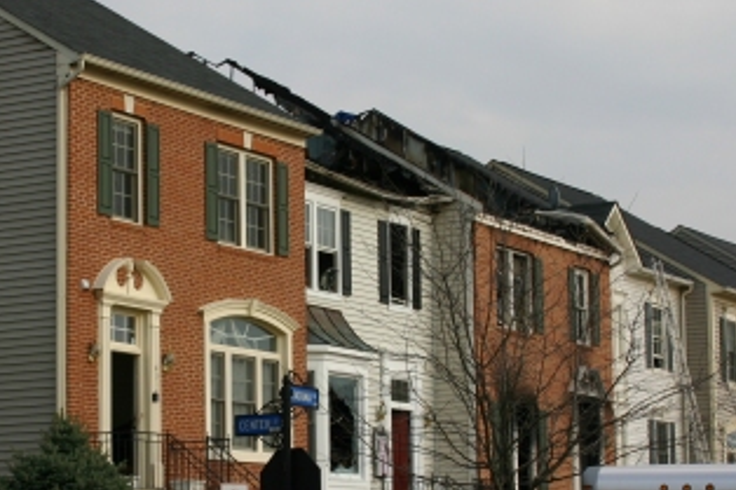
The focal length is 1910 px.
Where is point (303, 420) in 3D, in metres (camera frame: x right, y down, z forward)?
(-1.01, 2.77, 30.02)

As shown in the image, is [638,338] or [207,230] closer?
[207,230]

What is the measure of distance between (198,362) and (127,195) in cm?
275

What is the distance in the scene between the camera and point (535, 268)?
120 ft

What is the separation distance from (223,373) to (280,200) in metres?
3.21

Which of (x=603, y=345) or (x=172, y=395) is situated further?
(x=603, y=345)

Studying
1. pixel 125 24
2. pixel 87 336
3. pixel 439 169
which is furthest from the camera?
pixel 439 169

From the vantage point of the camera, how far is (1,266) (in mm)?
26164

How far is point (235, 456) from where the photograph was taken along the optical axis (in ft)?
92.6

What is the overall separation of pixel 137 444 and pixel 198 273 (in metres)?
2.94

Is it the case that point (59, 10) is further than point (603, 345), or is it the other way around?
point (603, 345)

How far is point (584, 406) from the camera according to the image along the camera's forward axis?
36.8 metres

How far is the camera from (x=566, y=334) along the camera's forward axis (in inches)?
1485

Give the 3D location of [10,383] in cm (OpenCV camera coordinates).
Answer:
(-487, 189, 2580)

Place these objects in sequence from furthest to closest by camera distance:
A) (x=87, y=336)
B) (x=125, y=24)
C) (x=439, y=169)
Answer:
(x=439, y=169) > (x=125, y=24) > (x=87, y=336)

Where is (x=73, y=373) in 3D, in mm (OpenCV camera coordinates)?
(-3949, 1731, 25468)

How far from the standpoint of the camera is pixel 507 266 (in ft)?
114

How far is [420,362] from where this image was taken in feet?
117

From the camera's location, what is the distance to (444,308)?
1337 inches

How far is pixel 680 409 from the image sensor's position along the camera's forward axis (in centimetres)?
4382

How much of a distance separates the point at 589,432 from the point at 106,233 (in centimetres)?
1077

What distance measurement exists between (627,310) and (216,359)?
16.6m

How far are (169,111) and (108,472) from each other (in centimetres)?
637
